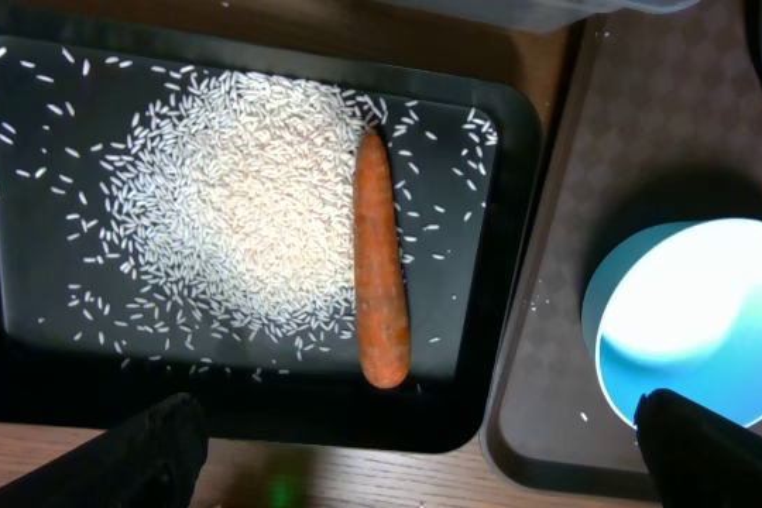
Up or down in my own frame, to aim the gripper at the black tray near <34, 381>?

Down.

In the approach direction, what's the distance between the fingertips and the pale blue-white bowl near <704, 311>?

6.1 inches.

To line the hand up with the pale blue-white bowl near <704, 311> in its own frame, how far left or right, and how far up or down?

Right: 6.6 inches and down: 3.0 inches.

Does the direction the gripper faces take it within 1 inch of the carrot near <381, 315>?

No.

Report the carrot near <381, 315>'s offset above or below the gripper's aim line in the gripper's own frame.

Down: 2.2 inches.

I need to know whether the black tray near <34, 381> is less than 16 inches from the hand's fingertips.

Yes.

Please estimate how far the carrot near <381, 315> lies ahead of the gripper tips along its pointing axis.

4.8 inches.

